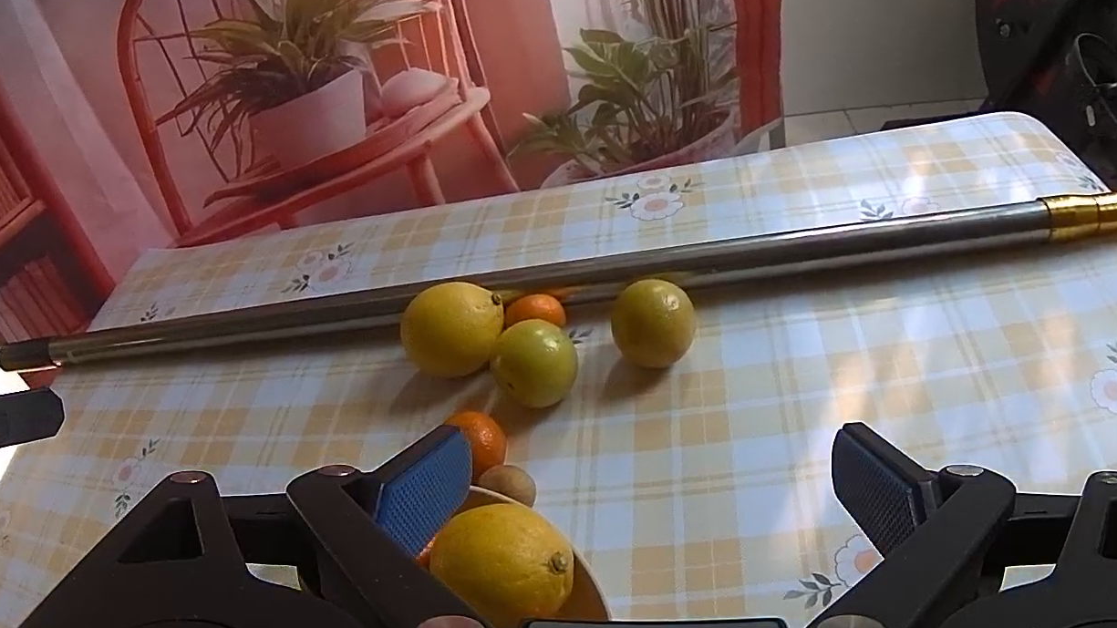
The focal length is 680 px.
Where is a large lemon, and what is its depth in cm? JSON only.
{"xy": [452, 322], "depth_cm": 36.7}
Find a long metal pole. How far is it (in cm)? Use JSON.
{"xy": [1055, 219], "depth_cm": 37.5}
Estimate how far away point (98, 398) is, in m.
0.43
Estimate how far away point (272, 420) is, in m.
0.39
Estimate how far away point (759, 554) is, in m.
0.28
